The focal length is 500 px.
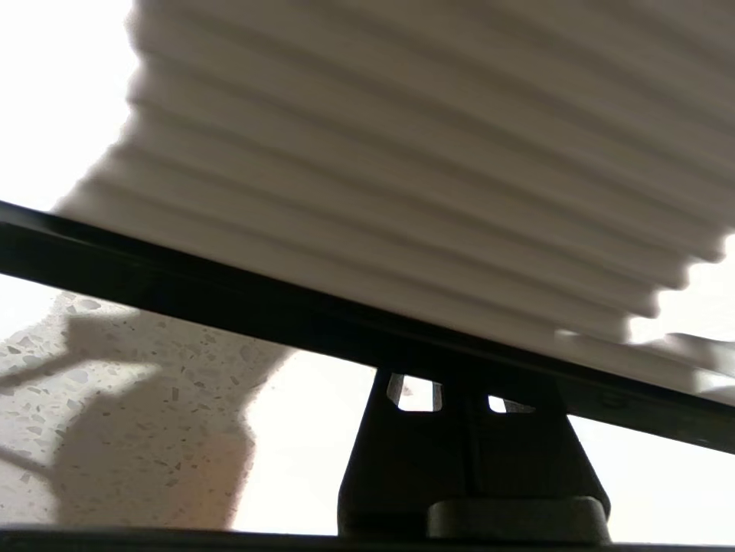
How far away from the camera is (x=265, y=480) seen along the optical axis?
0.19 m

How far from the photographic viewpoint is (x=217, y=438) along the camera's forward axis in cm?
17.4

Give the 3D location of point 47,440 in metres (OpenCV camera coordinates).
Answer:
(-0.105, 0.054, 0.170)

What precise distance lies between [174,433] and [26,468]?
0.175 feet

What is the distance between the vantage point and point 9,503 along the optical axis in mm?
189

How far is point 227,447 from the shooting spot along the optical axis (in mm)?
176

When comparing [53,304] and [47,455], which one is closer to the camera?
[53,304]

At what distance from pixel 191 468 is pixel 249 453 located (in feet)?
0.07

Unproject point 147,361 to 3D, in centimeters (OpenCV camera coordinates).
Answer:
(-6.6, 2.6, 15.5)

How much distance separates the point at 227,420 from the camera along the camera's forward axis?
169 millimetres

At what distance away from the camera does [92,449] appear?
0.570 feet

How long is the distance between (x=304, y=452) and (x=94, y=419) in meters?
0.07

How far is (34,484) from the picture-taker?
0.18m

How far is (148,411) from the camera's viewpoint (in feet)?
0.54

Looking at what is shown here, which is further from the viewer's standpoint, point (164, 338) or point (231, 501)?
point (231, 501)

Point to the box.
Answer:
(428, 174)
